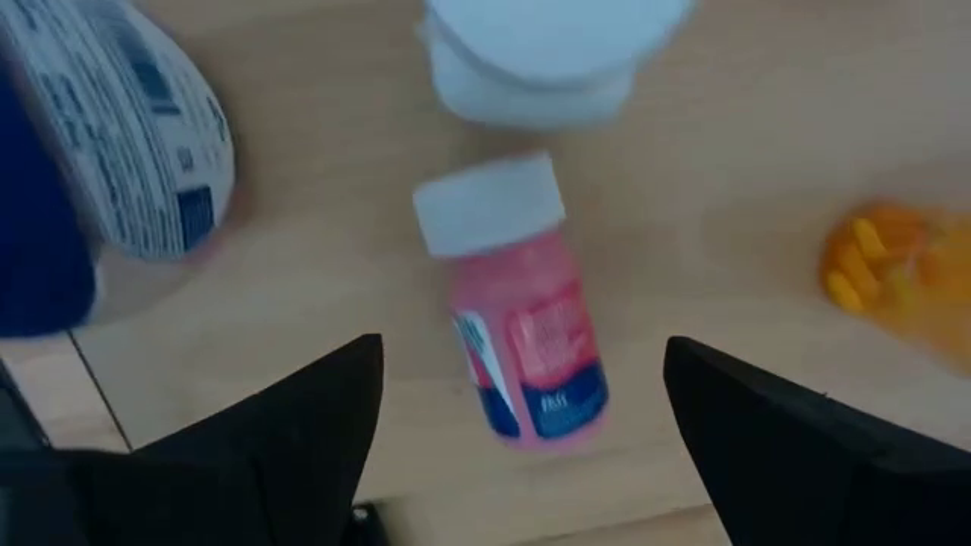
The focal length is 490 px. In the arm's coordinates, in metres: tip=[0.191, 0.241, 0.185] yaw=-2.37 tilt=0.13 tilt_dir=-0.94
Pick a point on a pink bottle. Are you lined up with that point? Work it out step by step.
Pink bottle: at (518, 323)
Where the gripper would land: (527, 336)
Gap right in the image ~ -0.002 m
Gap up in the image ~ 0.004 m
Image right, in the arm's axes = (cos(yaw), sin(yaw)) = (cos(-2.37), sin(-2.37)) = (-0.717, -0.697)
Image up, in the arm's axes = (-sin(yaw), cos(yaw)) = (0.697, -0.717)
Move = gap right * image right + gap up * image up = -0.002 * (-0.717, -0.697) + 0.004 * (0.697, -0.717) = (0.004, -0.001) m
Target = tip + move = (0.191, 0.241) + (0.004, -0.001) = (0.195, 0.240) m
Length of the move = sqrt(0.004**2 + (-0.001)**2) = 0.004 m
Lined up (within 0.02 m)? 0.004 < 0.02, so yes
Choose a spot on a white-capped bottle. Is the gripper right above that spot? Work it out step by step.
White-capped bottle: at (542, 53)
Where the gripper would land: (527, 336)
Gap right in the image ~ -0.004 m
Gap up in the image ~ 0.057 m
Image right, in the arm's axes = (cos(yaw), sin(yaw)) = (cos(-2.37), sin(-2.37)) = (-0.717, -0.697)
Image up, in the arm's axes = (-sin(yaw), cos(yaw)) = (0.697, -0.717)
Move = gap right * image right + gap up * image up = -0.004 * (-0.717, -0.697) + 0.057 * (0.697, -0.717) = (0.043, -0.038) m
Target = tip + move = (0.191, 0.241) + (0.043, -0.038) = (0.234, 0.203) m
Length of the move = sqrt(0.043**2 + (-0.038)**2) = 0.057 m
Lined up (within 0.02 m)? 0.057 >= 0.02, so no
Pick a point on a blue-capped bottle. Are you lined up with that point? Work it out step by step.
Blue-capped bottle: at (91, 167)
Where the gripper would land: (527, 336)
Gap right in the image ~ -0.079 m
Gap up in the image ~ 0.043 m
Image right, in the arm's axes = (cos(yaw), sin(yaw)) = (cos(-2.37), sin(-2.37)) = (-0.717, -0.697)
Image up, in the arm's axes = (-sin(yaw), cos(yaw)) = (0.697, -0.717)
Move = gap right * image right + gap up * image up = -0.079 * (-0.717, -0.697) + 0.043 * (0.697, -0.717) = (0.087, 0.024) m
Target = tip + move = (0.191, 0.241) + (0.087, 0.024) = (0.278, 0.265) m
Length of the move = sqrt(0.087**2 + 0.024**2) = 0.090 m
Lined up (within 0.02 m)? 0.090 >= 0.02, so no
